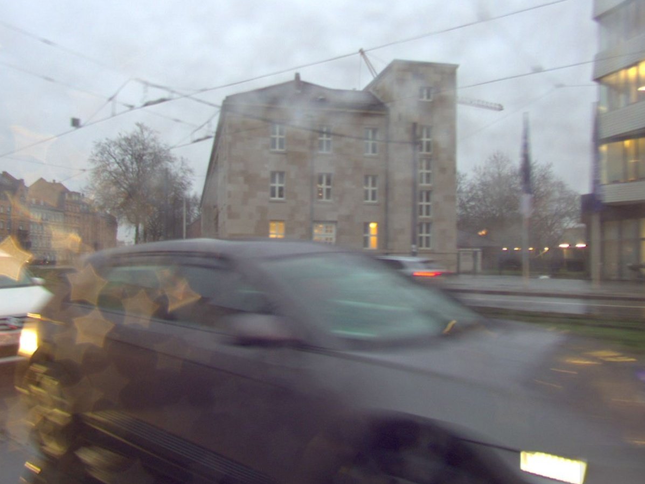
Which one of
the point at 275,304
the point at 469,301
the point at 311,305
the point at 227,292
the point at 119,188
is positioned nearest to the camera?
the point at 469,301

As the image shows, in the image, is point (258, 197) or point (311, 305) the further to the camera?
point (258, 197)

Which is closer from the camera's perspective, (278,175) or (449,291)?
(449,291)

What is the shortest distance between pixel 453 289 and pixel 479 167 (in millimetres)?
68480

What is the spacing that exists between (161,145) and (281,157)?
106 ft

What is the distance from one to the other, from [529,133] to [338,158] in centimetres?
1953

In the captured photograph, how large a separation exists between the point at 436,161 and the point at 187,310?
38469 millimetres

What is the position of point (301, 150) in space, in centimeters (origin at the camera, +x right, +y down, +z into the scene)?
(-160, -655, 3983)

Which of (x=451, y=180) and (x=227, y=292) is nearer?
(x=227, y=292)

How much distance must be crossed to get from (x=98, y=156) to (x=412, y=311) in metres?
68.0

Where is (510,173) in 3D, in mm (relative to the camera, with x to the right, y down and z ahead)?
(22707, -8107, 67289)

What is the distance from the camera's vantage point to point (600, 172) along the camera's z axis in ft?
69.3

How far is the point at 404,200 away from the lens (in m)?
40.2

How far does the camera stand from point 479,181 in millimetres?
66270

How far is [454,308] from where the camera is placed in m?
3.55

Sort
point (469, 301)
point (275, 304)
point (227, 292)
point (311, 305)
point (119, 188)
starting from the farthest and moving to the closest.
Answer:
point (119, 188), point (275, 304), point (311, 305), point (227, 292), point (469, 301)

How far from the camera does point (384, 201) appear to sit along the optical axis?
41.4 m

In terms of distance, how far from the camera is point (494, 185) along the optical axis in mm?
68504

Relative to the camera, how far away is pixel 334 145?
40.5 meters

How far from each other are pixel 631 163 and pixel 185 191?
48.3 meters

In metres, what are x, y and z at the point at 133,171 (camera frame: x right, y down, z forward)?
(-23.35, -8.49, 65.14)

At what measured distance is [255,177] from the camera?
38937 millimetres

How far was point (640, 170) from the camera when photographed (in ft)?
106
